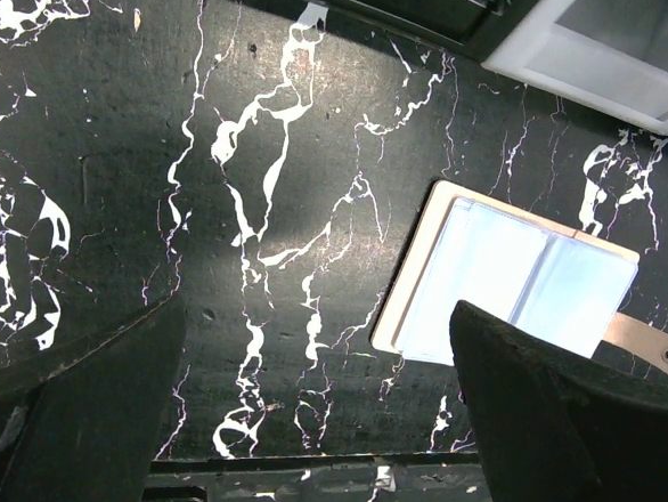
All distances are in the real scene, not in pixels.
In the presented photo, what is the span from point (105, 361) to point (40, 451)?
24 millimetres

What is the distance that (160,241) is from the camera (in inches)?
8.65

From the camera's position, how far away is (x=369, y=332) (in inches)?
10.39

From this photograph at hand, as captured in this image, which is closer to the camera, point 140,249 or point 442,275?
point 140,249

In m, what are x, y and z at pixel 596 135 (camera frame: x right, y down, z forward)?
(0.153, -0.068, 0.263)

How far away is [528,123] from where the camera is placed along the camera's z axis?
25.0 cm

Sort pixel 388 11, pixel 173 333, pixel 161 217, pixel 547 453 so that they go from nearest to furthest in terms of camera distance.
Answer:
pixel 547 453 < pixel 173 333 < pixel 388 11 < pixel 161 217

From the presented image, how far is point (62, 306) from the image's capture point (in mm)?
217

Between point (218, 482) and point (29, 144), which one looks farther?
point (218, 482)

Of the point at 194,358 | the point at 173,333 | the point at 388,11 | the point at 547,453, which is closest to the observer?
the point at 547,453

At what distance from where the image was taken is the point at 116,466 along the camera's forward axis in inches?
3.88

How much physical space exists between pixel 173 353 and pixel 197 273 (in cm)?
9.7

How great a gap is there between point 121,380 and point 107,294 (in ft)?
0.450

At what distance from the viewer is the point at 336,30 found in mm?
212

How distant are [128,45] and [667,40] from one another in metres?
0.270

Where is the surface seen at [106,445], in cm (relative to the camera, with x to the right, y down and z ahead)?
(-4.9, 4.2, 9.4)

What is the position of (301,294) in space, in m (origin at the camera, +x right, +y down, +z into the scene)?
(-0.018, 0.024, 0.246)

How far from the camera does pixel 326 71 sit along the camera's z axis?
21.6cm

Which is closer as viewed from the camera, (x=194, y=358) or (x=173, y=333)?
(x=173, y=333)

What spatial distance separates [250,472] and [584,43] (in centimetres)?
29.0

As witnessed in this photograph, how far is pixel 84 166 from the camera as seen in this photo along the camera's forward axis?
0.662ft

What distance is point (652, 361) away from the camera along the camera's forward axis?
28.3cm

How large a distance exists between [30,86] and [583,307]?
32.3 centimetres
